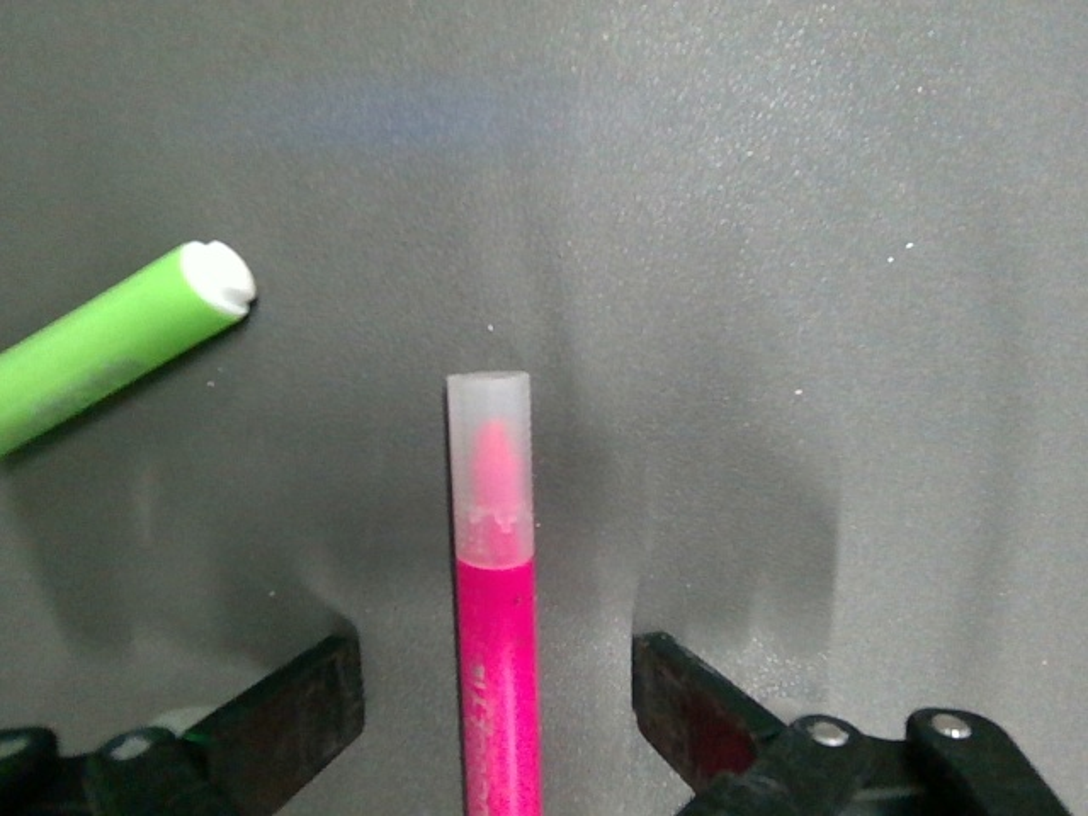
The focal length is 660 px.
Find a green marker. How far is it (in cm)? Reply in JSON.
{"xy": [101, 351], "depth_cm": 11.6}
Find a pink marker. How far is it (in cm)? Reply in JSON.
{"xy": [495, 614], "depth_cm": 12.6}
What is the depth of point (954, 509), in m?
0.13
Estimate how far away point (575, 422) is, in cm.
12.8
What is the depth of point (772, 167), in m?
0.12
